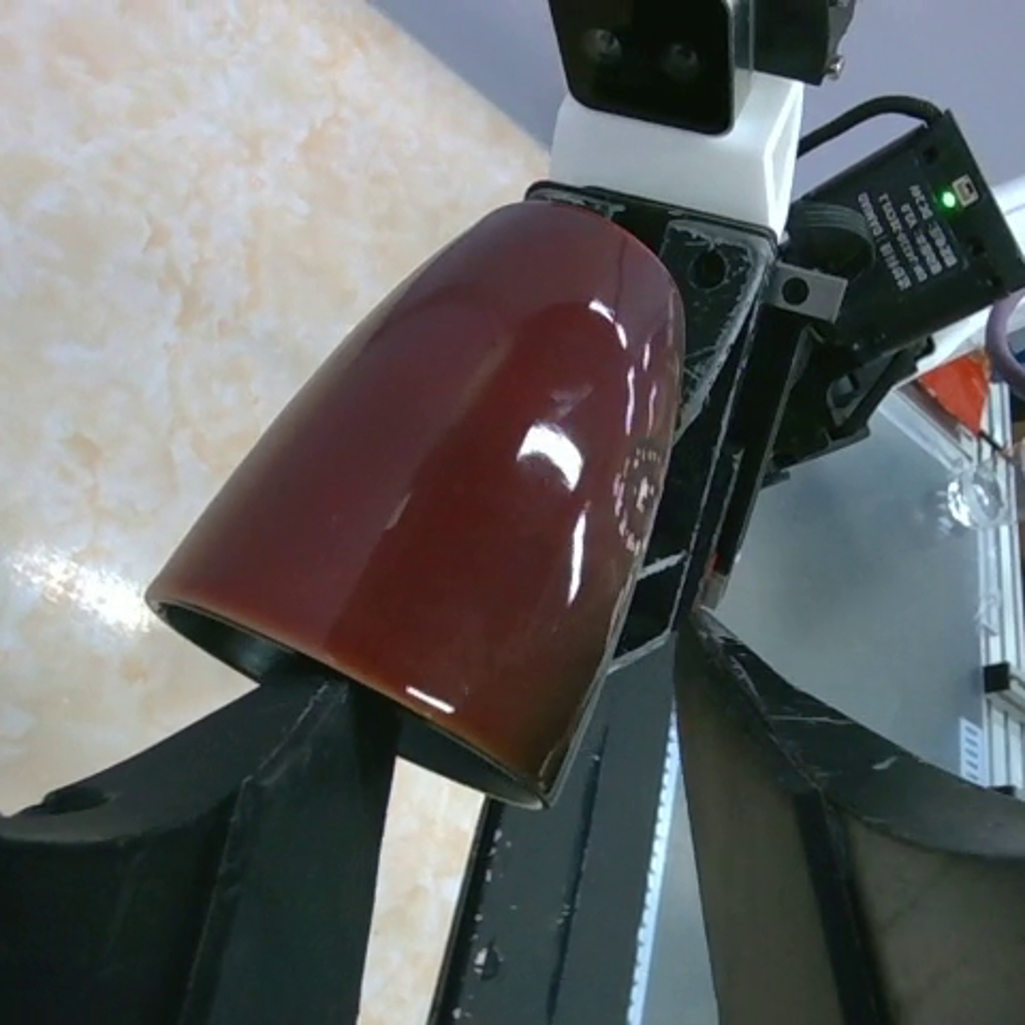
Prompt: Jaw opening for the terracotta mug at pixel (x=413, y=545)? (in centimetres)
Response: Approximately 5.4 centimetres

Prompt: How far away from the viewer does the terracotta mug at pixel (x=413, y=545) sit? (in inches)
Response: Approximately 4.5 inches

